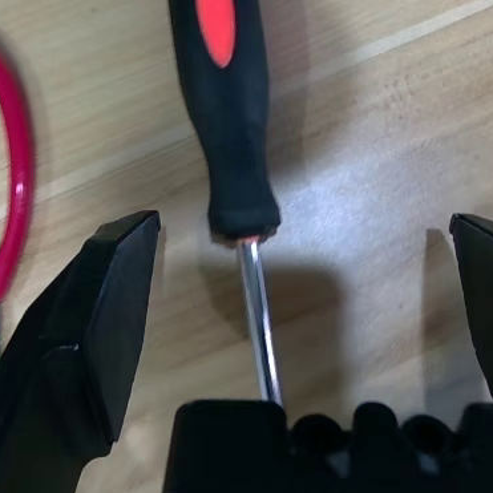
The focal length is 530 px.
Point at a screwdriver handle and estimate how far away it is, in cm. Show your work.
Position in the image: (214, 9)
Opposite edges: (180, 78), (265, 66)
Size in pixels = sqrt((265 - 180)**2 + (78 - 66)**2) = 86 px
Real size ~ 2.1 cm
Distance = focal length * real size / size in pixels = 530 * 2.1 / 86 = 12.9 cm
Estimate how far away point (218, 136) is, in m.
0.125
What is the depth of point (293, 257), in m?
0.137
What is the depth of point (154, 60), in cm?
14.5
